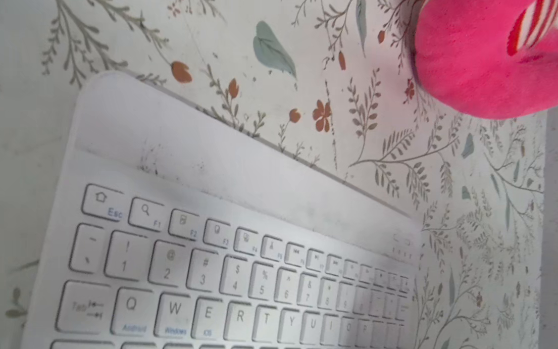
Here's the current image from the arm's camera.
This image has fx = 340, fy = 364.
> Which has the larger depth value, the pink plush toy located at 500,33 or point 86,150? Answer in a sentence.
Of the pink plush toy located at 500,33 and point 86,150, the one sitting further away is the pink plush toy located at 500,33.
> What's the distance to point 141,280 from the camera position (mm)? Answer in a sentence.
Point 141,280 is at a depth of 102 millimeters.
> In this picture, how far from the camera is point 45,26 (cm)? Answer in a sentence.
The distance between the lens and point 45,26 is 8.6 centimeters.
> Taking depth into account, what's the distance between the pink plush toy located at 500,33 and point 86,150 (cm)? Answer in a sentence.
The 3D distance between the pink plush toy located at 500,33 and point 86,150 comes to 24.9 centimeters.
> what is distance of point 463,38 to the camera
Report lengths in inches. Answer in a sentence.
The estimated depth of point 463,38 from the camera is 10.1 inches.
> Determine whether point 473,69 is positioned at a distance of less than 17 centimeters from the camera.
No
